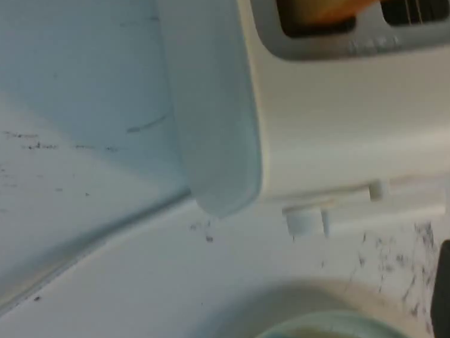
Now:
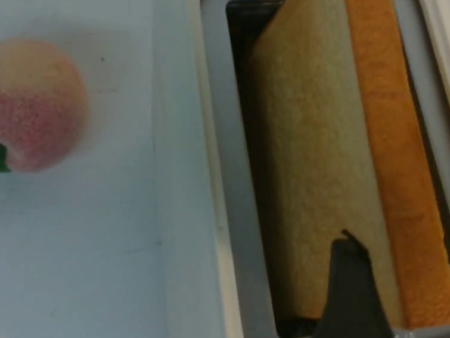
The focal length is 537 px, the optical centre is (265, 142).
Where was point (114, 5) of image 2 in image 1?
out of view
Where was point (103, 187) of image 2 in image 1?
out of view
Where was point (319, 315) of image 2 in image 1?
[322, 7]
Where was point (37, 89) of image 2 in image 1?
out of view
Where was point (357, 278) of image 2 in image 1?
on the gripper
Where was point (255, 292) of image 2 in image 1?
out of view
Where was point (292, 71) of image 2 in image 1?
out of view
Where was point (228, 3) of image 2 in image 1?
out of view
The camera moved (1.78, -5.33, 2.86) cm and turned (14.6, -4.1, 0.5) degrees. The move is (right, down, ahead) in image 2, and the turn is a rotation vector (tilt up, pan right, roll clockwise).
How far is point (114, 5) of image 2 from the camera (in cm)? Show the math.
Same point in image 1: out of view, so can't triangulate
Depth ≈ 40.5 cm
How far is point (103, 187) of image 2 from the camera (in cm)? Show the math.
Same point in image 1: out of view, so can't triangulate
Depth ≈ 35.1 cm
